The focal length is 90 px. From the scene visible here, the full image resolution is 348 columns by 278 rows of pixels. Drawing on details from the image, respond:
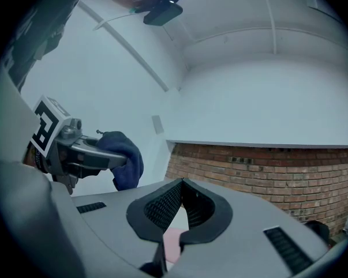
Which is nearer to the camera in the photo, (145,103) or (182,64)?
(145,103)

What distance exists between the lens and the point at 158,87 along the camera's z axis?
1206 millimetres

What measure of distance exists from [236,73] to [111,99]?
164.4 cm

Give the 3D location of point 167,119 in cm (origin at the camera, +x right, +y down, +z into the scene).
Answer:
(-8.6, -26.6, 115.4)

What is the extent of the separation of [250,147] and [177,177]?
0.81 meters

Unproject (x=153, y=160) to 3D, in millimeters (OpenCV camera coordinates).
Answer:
(-233, 249, 988)

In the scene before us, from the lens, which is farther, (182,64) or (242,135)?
(182,64)

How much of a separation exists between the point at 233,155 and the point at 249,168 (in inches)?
7.21

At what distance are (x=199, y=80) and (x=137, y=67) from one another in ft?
3.28

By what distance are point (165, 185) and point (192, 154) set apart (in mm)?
905

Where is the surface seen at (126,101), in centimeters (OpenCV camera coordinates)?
(-54.6, -41.5, 88.8)

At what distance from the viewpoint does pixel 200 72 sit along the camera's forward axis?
1.43 metres

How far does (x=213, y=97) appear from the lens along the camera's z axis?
0.95 m

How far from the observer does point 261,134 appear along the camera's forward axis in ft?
1.63

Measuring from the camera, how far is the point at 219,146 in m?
0.82

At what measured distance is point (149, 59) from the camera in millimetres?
993

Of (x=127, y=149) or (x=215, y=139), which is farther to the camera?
(x=215, y=139)

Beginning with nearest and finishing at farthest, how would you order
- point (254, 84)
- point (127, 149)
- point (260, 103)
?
1. point (127, 149)
2. point (260, 103)
3. point (254, 84)

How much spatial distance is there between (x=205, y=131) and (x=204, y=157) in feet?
0.91

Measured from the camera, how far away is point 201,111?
3.157 feet

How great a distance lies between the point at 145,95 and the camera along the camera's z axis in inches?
41.70

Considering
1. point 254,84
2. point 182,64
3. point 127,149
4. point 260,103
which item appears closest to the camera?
point 127,149

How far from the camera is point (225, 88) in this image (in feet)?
2.96
